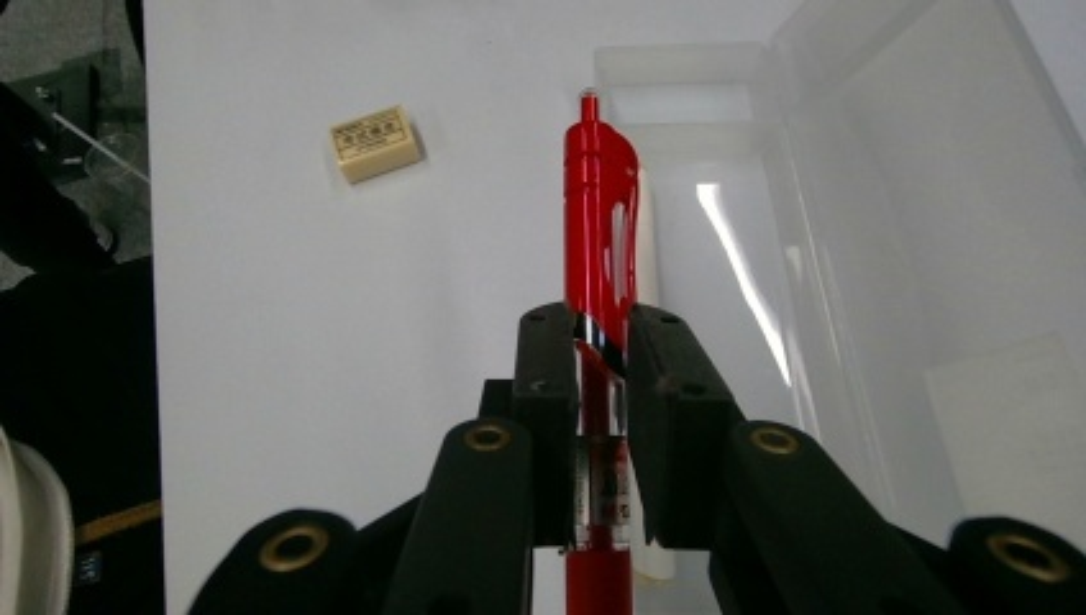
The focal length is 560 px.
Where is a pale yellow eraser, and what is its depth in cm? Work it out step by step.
Pixel: (375, 144)
Endpoints: (335, 157), (411, 132)
Size in the image = √((411 - 335)² + (157 - 132)²) = 80 px
Real size ≈ 3.2 cm
Depth = focal length × real size / size in the image = 560 × 3.2 / 80 = 22.4 cm
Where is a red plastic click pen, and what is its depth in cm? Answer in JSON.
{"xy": [600, 157], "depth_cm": 9.7}
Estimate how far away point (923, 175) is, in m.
0.16
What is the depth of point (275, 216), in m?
0.23
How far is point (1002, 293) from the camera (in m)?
0.13
